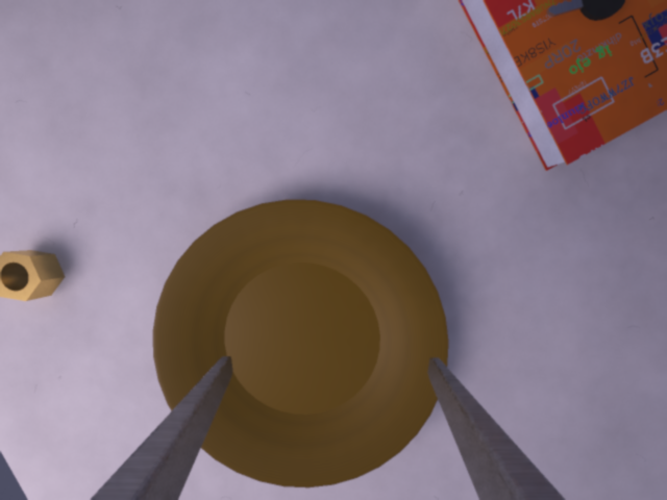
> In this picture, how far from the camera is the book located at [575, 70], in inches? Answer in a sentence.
It's about 6.6 in away.
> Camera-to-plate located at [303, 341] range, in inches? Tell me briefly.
Roughly 7.8 in.
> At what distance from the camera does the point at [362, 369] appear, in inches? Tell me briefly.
About 7.8 in.
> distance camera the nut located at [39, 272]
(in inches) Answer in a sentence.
Its depth is about 7.4 in.
